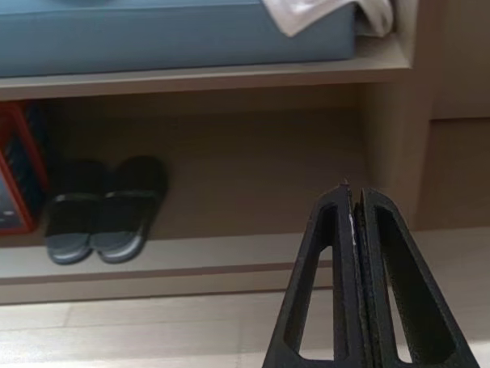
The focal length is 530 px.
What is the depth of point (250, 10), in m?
0.643
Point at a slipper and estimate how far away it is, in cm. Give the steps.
Location: (134, 196)
Edge pixels: (103, 199), (154, 219)
Size in the image = sqrt((154 - 103)^2 + (219 - 199)^2) = 55 px
Actual size ≈ 10.3 cm
Depth = focal length * actual size / size in the image = 530 * 10.3 / 55 = 99.3 cm
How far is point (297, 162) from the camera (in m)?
1.111
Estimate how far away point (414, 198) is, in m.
0.826
